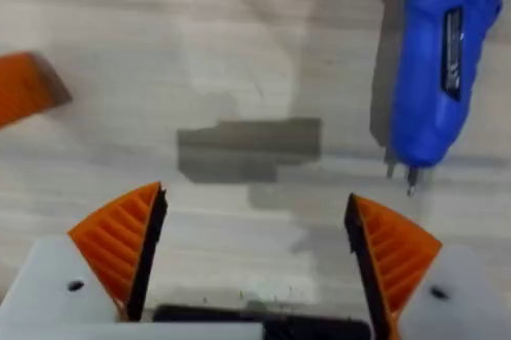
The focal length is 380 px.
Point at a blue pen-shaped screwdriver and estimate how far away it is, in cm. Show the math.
Pixel: (434, 72)
Edge pixels: (394, 90), (470, 99)
Size in the image = sqrt((470 - 394)^2 + (99 - 90)^2) = 77 px
Physical size: about 4.6 cm
Depth = focal length * physical size / size in the image = 380 * 4.6 / 77 = 22.7 cm
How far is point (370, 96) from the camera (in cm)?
27.6
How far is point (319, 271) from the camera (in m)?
0.339
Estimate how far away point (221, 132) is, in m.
0.289
